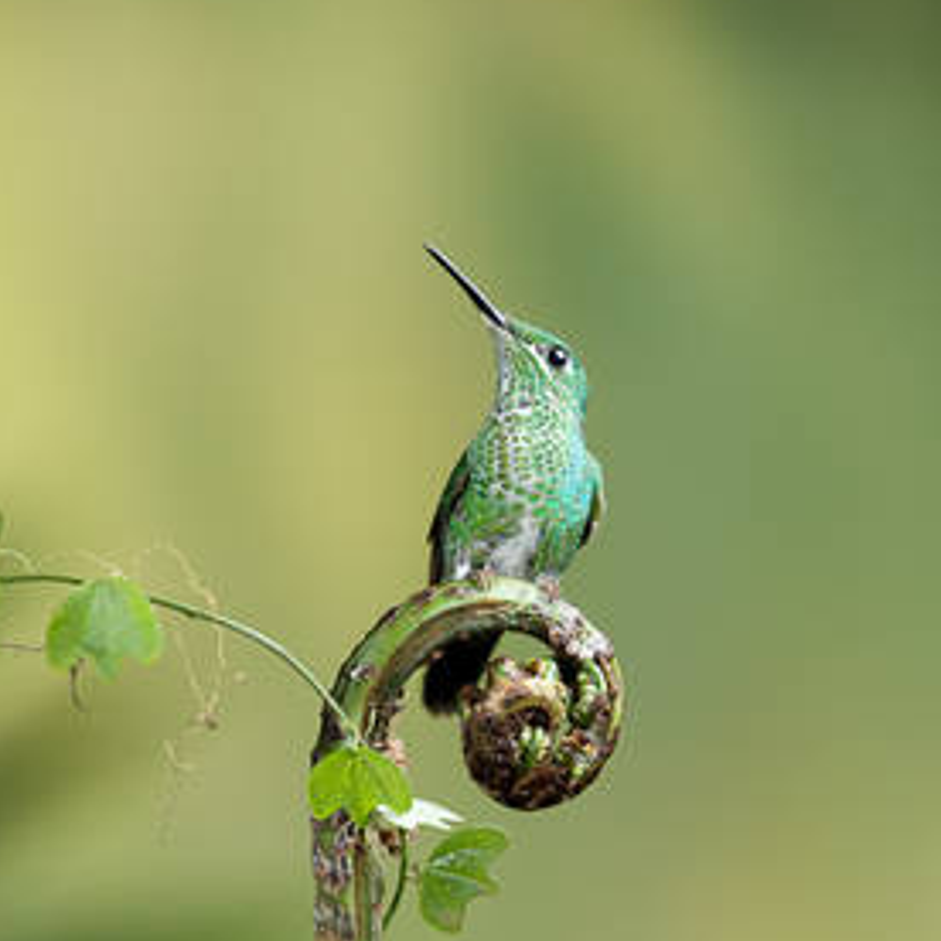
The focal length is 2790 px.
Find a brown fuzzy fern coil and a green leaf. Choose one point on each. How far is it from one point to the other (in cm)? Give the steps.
Brown fuzzy fern coil: pixel (543, 724), depth ≈ 55.3 cm
Green leaf: pixel (103, 625), depth ≈ 50.2 cm
Gap across the image ≈ 8.4 cm
Depth gap = 55.3 - 50.2 = 5.1 cm
Distance = √(gap across the image² + depth gap²) = √(8.4² + 5.1²) = 9.8 cm
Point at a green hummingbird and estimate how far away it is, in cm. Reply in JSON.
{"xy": [513, 482], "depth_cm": 60.8}
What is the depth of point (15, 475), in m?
0.835
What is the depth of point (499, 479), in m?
0.610
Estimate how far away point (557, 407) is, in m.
0.631
